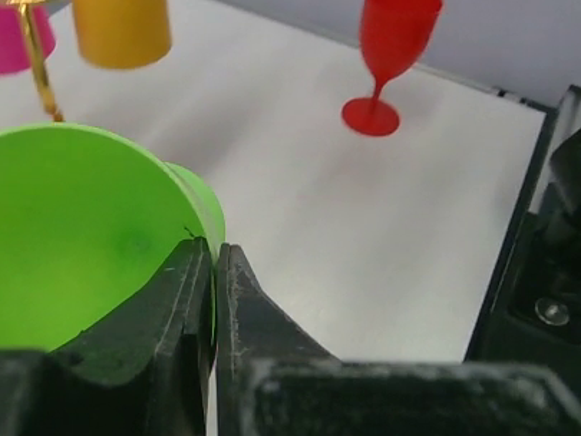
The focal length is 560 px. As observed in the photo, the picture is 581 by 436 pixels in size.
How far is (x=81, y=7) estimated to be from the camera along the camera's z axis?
1.388ft

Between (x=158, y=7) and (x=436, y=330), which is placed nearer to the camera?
(x=158, y=7)

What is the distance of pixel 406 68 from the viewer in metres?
0.65

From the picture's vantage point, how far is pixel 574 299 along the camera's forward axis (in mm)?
572

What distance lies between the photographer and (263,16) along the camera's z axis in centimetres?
86.6

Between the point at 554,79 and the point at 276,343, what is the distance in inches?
32.85

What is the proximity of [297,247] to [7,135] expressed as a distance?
463mm

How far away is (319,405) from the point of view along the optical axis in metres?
0.03

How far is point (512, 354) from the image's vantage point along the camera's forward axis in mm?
527

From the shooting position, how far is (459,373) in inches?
1.38

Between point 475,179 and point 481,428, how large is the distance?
2.213 ft

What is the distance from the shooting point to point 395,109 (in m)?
0.74

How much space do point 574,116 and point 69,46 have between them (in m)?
0.70

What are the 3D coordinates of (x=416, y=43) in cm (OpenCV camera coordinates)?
(13.5, -18.8, 61.1)

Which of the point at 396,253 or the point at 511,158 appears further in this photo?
the point at 511,158

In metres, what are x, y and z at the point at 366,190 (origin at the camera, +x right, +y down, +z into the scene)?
(0.084, -0.032, 0.644)

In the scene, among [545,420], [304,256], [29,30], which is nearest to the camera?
[545,420]

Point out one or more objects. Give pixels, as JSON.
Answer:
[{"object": "red glass", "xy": [392, 40]}]
